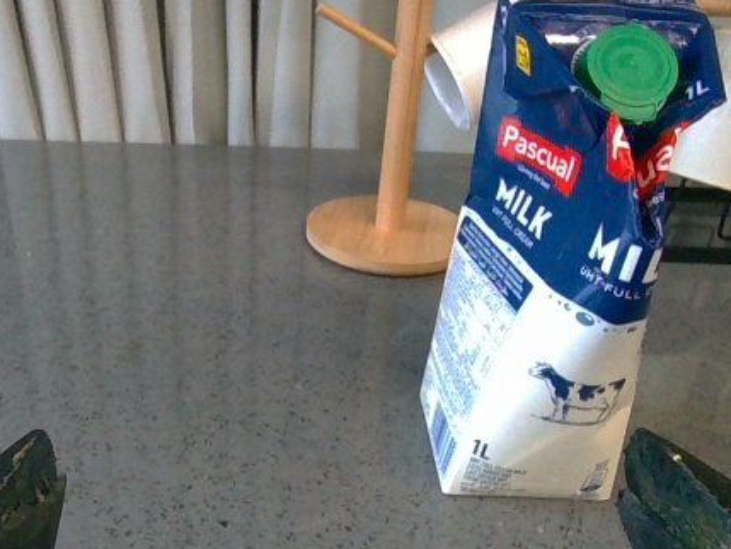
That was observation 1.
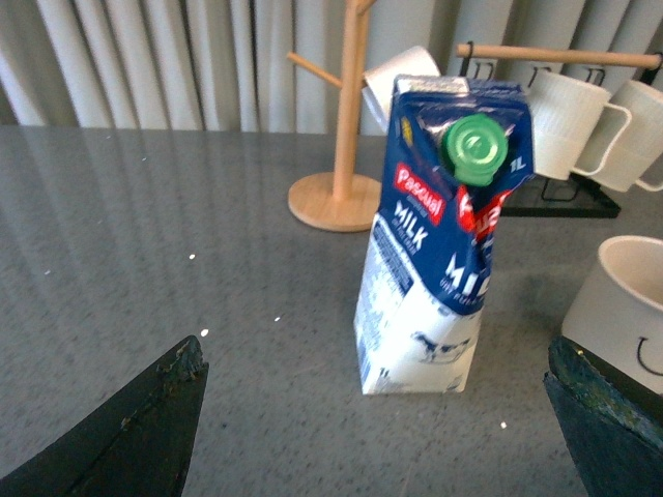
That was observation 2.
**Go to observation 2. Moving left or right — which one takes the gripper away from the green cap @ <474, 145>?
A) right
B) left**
B)

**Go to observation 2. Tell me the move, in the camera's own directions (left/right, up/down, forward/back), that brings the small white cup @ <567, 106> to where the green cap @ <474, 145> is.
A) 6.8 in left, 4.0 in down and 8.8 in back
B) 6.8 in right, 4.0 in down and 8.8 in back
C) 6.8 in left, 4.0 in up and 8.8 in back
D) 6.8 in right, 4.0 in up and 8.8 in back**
A)

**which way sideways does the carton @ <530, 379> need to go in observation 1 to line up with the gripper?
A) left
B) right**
A)

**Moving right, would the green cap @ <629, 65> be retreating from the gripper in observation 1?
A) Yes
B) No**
A)

